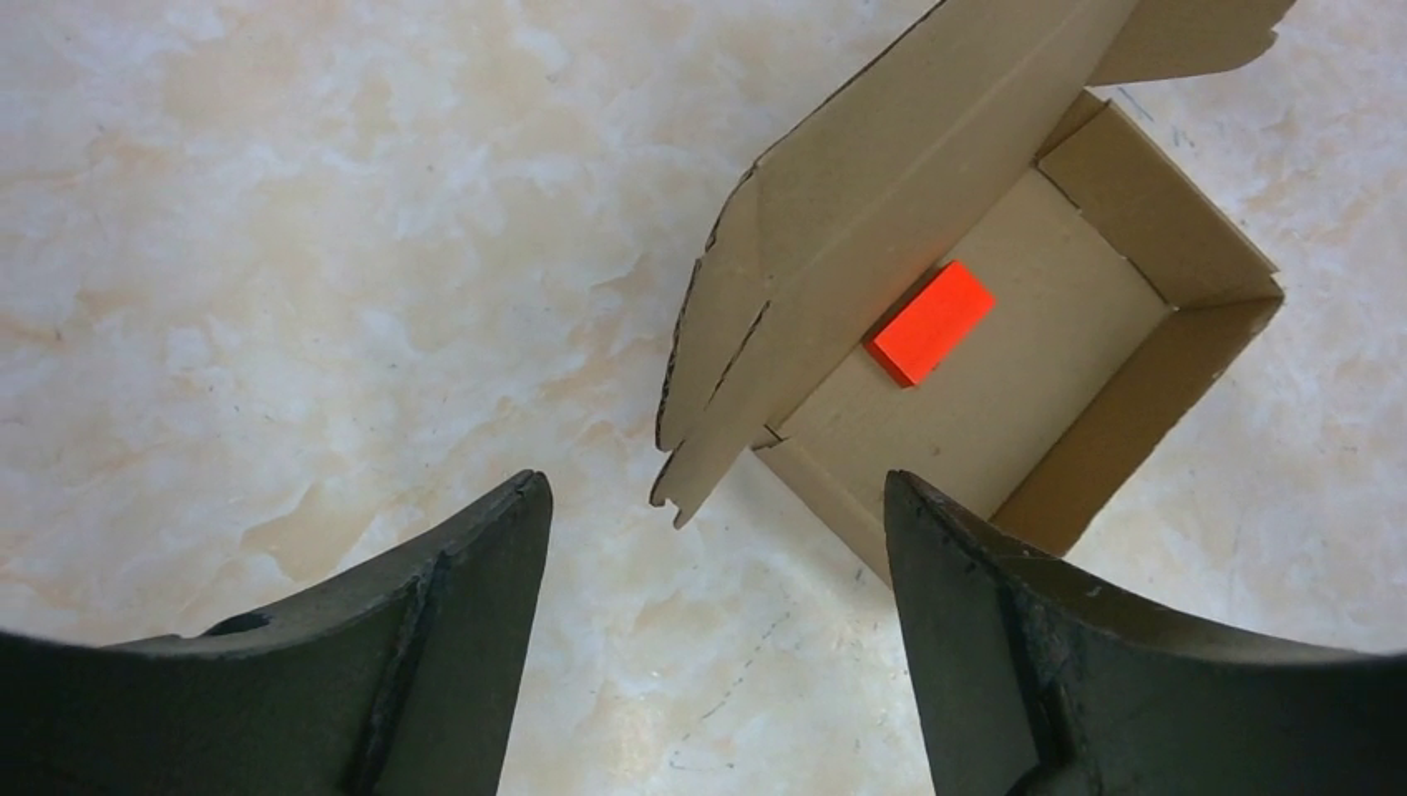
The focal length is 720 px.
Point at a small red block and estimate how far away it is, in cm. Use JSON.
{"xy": [949, 305], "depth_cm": 28.6}
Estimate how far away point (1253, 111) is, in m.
0.365
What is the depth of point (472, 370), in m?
0.267
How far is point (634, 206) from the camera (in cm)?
29.2
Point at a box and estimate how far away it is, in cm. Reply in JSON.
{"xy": [1042, 224], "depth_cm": 31.6}
